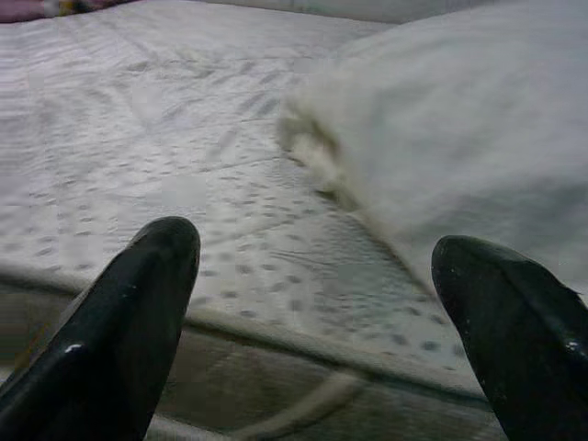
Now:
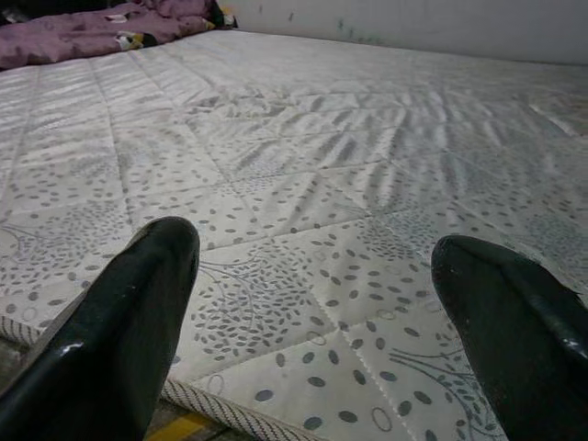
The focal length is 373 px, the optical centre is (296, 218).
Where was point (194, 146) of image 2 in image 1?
[120, 104]
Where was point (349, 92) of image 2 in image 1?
[280, 57]
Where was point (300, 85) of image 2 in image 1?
[232, 51]
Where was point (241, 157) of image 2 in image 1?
[164, 113]
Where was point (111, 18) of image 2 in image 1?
out of view
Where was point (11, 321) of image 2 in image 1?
out of view
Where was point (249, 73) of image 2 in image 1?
[183, 39]
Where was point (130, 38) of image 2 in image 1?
[58, 4]
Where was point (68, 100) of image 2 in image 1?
out of view
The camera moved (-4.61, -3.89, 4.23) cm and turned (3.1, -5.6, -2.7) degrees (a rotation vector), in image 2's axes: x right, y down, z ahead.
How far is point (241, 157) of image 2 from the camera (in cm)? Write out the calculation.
Match in image 1: (164, 113)
Lens distortion: small
With the camera's turn undone = (164, 113) rotated by (-3.1, 5.6, 2.7) degrees = (210, 132)
Parallax in x = 210 - 241 = -31 px
Pixels from centre = 210 - 296 = -86 px
Depth = (focal length * move right - pixels from centre * move ahead) / parallax = (373 * (-4.61) - (-86) * 4.23) / (-31) = (-1719.53 - (-363.78)) / (-31) = -1355.75 / (-31) = 43.7 cm
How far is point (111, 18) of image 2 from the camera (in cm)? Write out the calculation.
Match in image 1: out of view, so can't triangulate
Estimated depth ≈ 118.0 cm
